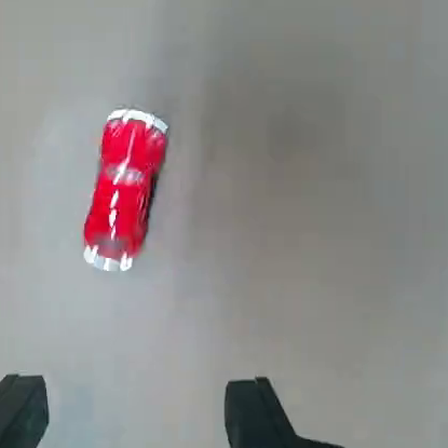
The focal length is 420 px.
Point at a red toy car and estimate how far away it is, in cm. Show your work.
Pixel: (133, 146)
Opposite edges: (108, 270), (140, 112)
Size in the image = √((140 - 108)² + (270 - 112)²) = 161 px
True size ≈ 12.4 cm
Distance from the camera = focal length × true size / size in the image = 420 × 12.4 / 161 = 32.3 cm
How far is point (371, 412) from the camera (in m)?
0.368
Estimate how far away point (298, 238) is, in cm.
33.0
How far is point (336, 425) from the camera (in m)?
0.372
